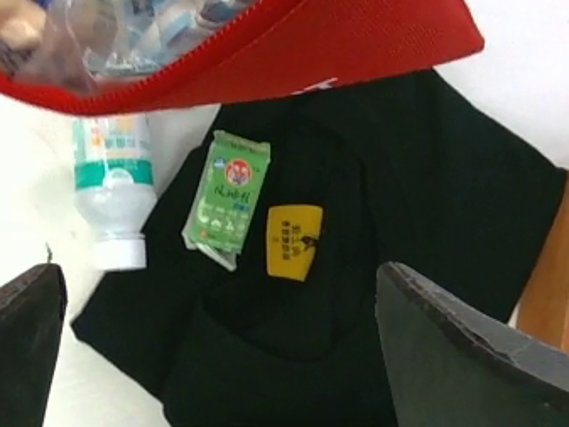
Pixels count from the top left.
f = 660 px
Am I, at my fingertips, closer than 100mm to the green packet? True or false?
false

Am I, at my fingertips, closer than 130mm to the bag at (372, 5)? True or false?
true

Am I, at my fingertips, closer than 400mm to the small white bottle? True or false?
true

